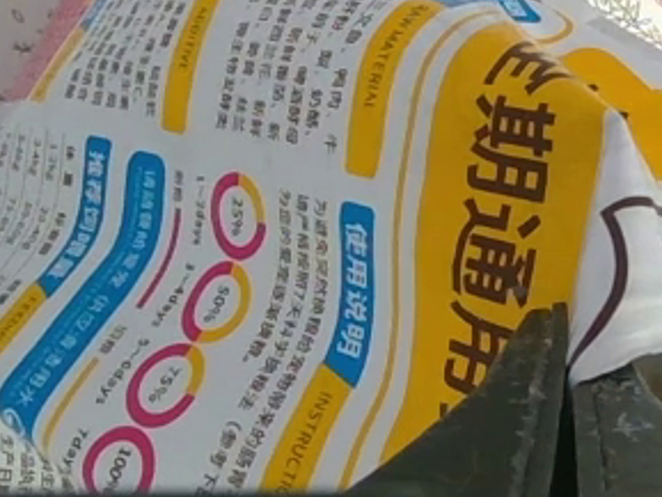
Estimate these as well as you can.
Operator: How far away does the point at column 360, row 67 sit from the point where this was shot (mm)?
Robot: The depth is 198 mm.
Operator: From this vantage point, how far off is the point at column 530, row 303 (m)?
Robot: Depth: 0.156 m.
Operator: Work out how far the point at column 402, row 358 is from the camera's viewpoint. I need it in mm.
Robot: About 179 mm from the camera.
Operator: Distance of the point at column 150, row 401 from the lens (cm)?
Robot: Roughly 23.0 cm.
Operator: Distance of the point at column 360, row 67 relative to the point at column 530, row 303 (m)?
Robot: I'd say 0.066 m.
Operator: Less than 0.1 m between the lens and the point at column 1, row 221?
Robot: no
